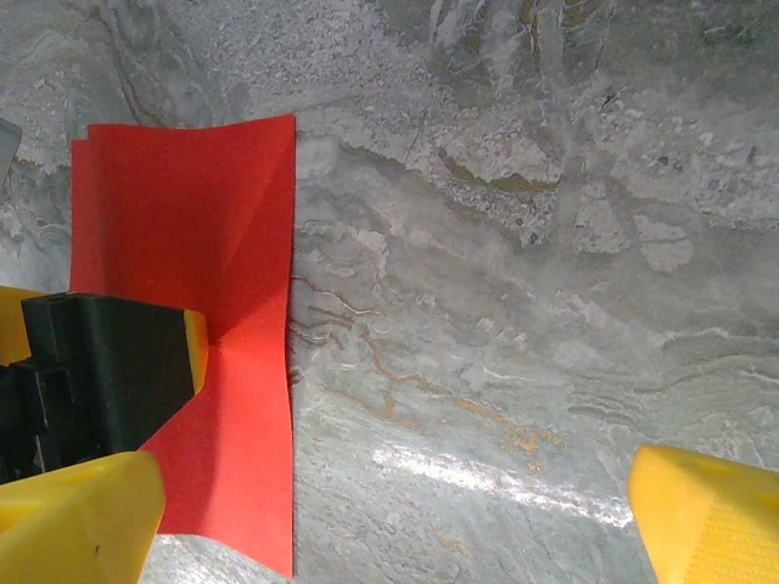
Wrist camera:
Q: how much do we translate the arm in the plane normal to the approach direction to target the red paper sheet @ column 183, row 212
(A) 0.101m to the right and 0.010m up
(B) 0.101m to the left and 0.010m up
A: B
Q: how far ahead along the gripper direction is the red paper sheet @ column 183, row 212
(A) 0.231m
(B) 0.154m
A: B
